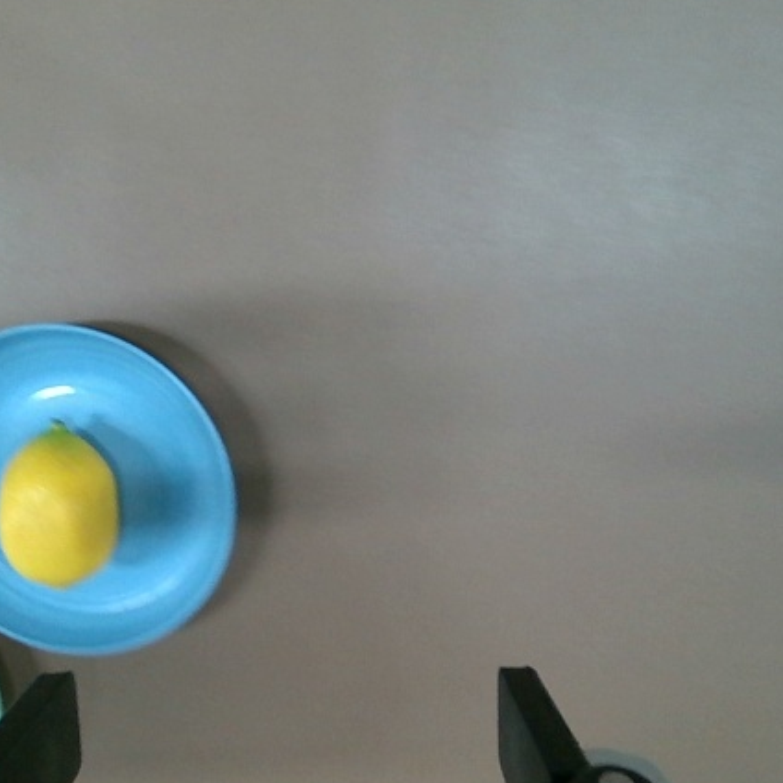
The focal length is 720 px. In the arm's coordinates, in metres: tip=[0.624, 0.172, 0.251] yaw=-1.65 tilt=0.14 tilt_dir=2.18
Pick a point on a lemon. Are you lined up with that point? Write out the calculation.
Lemon: pixel (60, 493)
Going straight down, the gripper lands at: (361, 433)
Gap right in the picture ≈ -0.155 m
Gap up in the picture ≈ -0.022 m
Picture right, in the arm's axes = (cos(yaw), sin(yaw)) = (cos(-1.65), sin(-1.65)) = (-0.079, -0.997)
Picture up, in the arm's axes = (-sin(yaw), cos(yaw)) = (0.997, -0.079)
Move = gap right × picture right + gap up × picture up = -0.155 × (-0.079, -0.997) + (-0.022) × (0.997, -0.079) = (-0.010, 0.156) m
Target = tip + move = (0.624, 0.172) + (-0.010, 0.156) = (0.614, 0.328) m
Distance to move = √((-0.010)² + 0.156²) = 0.156 m
Lined up (within 0.02 m)? 0.156 ≥ 0.02, so no
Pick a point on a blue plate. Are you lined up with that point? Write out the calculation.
Blue plate: pixel (26, 377)
Going straight down, the gripper lands at: (361, 433)
Gap right in the picture ≈ -0.191 m
Gap up in the picture ≈ 0.033 m
Picture right, in the arm's axes = (cos(yaw), sin(yaw)) = (cos(-1.65), sin(-1.65)) = (-0.079, -0.997)
Picture up, in the arm's axes = (-sin(yaw), cos(yaw)) = (0.997, -0.079)
Move = gap right × picture right + gap up × picture up = -0.191 × (-0.079, -0.997) + 0.033 × (0.997, -0.079) = (0.048, 0.188) m
Target = tip + move = (0.624, 0.172) + (0.048, 0.188) = (0.672, 0.360) m
Distance to move = √(0.048² + 0.188²) = 0.194 m
Lined up (within 0.02 m)? 0.194 ≥ 0.02, so no
